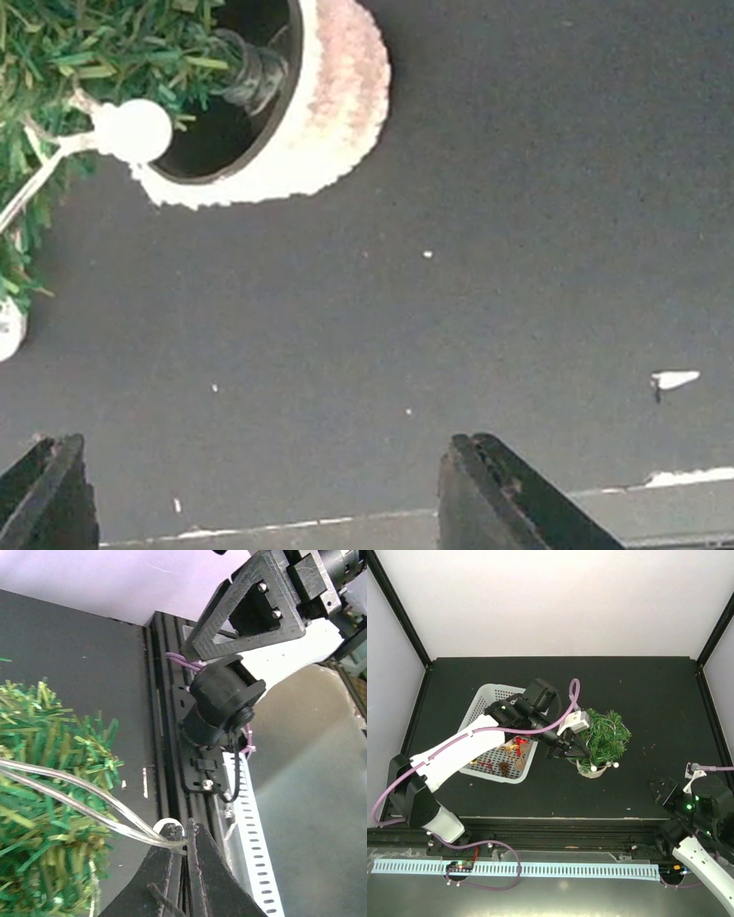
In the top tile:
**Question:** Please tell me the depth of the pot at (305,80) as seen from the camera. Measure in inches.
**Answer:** Around 11 inches

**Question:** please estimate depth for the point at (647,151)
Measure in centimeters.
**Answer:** Around 29 centimeters

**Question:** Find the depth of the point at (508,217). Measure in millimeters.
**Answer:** Around 314 millimeters

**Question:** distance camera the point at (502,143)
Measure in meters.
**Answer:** Around 0.32 meters

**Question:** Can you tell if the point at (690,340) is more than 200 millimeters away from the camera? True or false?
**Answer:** True

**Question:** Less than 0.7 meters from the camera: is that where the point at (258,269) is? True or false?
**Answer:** True

